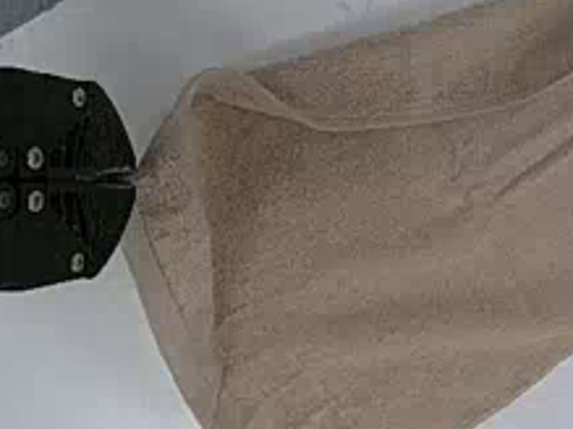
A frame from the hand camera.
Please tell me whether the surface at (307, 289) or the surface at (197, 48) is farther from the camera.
the surface at (307, 289)
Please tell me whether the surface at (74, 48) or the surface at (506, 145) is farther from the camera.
the surface at (506, 145)
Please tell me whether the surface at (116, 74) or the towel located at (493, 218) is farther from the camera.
the towel located at (493, 218)
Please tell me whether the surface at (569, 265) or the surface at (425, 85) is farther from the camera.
the surface at (569, 265)
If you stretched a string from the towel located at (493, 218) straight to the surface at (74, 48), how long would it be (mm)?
253 mm
